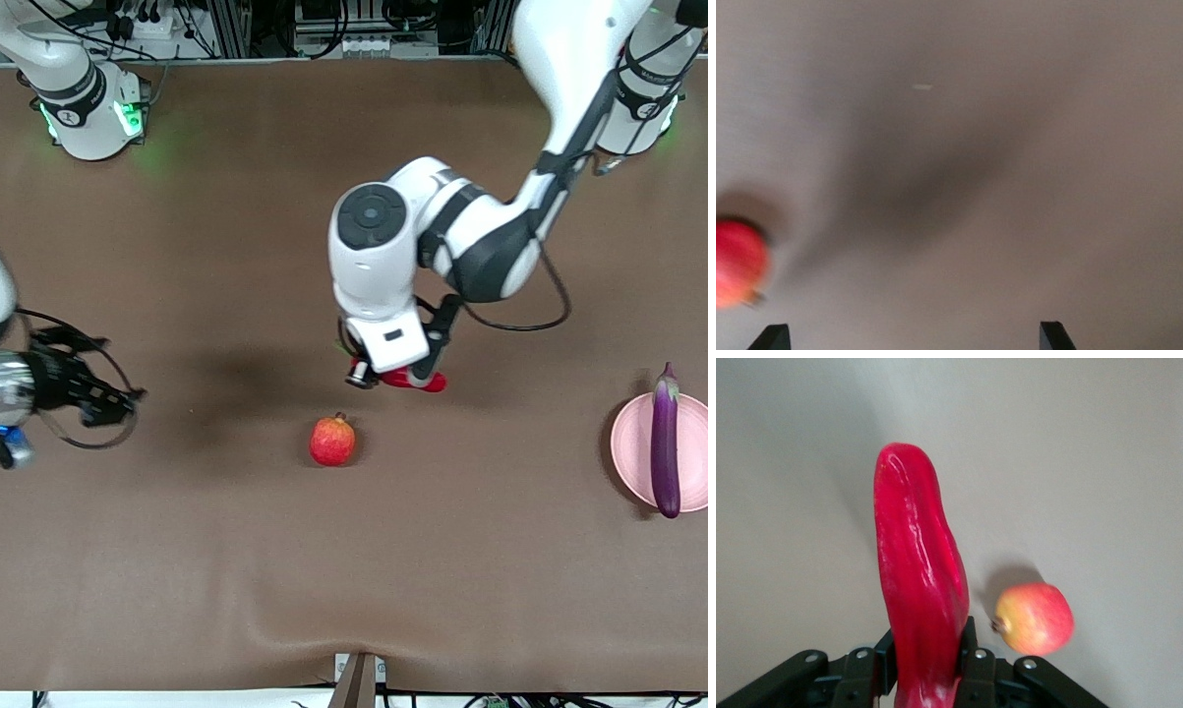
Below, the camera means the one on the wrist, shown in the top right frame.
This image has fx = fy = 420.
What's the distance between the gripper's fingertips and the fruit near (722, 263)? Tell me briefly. Distance from the fingertips to the fruit near (722, 263): 27 cm.
